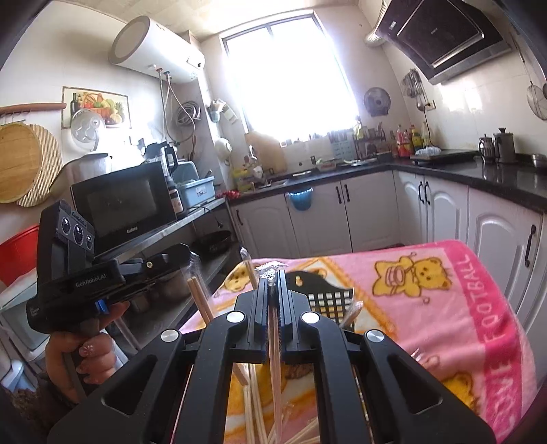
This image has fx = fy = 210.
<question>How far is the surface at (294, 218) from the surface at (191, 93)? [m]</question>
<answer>1.49 m</answer>
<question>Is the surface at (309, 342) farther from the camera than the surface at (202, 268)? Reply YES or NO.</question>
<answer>NO</answer>
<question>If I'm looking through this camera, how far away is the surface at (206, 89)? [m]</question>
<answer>1.70 m</answer>
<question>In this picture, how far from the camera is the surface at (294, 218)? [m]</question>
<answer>1.53 m</answer>
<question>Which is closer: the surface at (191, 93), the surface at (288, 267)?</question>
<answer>The surface at (288, 267)</answer>
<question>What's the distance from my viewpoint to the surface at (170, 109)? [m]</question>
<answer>1.50 m</answer>
